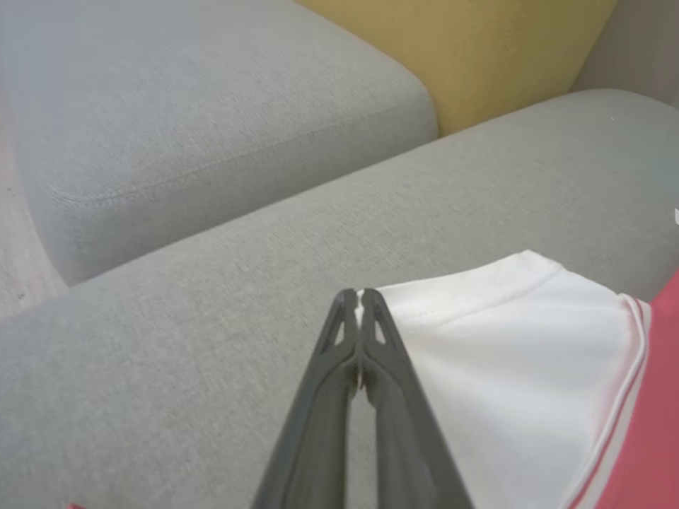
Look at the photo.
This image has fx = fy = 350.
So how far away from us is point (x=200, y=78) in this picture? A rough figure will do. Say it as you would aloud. Forty-five centimetres.
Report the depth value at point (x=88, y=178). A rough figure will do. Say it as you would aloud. Thirty-five centimetres.
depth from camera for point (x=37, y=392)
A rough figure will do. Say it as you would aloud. Nineteen centimetres.
